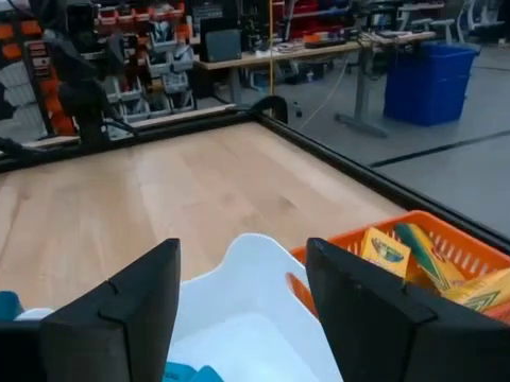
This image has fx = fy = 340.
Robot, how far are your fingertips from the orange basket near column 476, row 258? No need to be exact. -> about 26cm
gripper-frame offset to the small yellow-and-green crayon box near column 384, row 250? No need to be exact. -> 13cm right, 8cm down and 14cm forward
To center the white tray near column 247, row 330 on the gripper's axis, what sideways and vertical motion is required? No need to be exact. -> 2cm right and 15cm down
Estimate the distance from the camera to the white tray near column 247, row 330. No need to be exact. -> about 29cm
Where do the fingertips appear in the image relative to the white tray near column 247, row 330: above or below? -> above
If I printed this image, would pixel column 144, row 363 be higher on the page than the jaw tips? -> no
